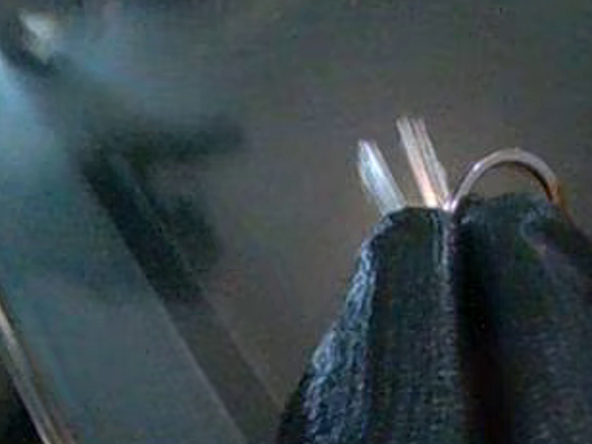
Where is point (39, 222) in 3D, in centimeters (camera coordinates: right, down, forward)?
(-7.7, -0.1, 24.5)

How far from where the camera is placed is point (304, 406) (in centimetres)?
6.9

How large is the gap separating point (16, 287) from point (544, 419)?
0.206 meters

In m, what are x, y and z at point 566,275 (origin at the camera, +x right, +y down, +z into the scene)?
(0.026, 0.005, 0.072)

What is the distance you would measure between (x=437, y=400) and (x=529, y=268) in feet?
0.060

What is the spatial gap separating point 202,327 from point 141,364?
19mm

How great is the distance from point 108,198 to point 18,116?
0.047 metres

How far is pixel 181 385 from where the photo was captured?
0.216 metres

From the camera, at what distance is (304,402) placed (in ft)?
0.226

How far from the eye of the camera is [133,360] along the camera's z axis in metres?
0.222

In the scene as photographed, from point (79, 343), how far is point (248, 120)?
0.260ft

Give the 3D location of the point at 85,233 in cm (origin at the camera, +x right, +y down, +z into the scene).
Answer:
(-6.2, 0.3, 23.9)

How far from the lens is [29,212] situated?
0.247 m

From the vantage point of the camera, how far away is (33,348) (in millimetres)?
233

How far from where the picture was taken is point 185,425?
0.212 meters

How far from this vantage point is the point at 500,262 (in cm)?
7.5

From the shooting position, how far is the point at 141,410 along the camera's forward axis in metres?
0.217

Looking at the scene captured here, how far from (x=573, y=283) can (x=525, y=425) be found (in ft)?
0.052
